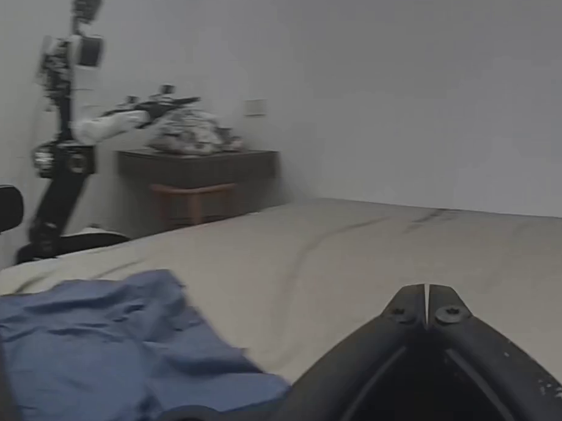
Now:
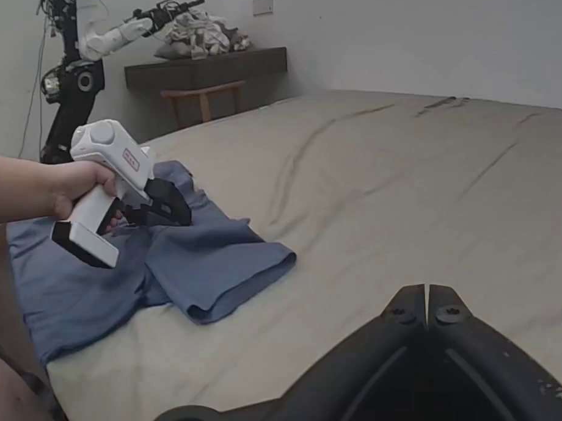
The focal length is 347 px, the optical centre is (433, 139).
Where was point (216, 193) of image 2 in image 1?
[210, 310]
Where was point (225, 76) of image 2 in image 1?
[217, 177]
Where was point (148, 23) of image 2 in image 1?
[143, 115]
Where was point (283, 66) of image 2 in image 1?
[274, 171]
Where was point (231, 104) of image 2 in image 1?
[221, 204]
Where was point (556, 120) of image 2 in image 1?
[547, 229]
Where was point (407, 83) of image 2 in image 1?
[397, 194]
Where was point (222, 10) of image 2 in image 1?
[215, 108]
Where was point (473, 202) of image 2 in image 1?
hidden
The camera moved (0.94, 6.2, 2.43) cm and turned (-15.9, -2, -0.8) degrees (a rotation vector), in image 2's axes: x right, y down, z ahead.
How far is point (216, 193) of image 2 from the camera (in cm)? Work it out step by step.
In image 1: (210, 310)
Lens distortion: too large to triangulate
Estimated depth ≈ 59.5 cm
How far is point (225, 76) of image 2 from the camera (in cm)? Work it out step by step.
In image 1: (217, 177)
Lens distortion: too large to triangulate
Estimated depth ≈ 141.5 cm
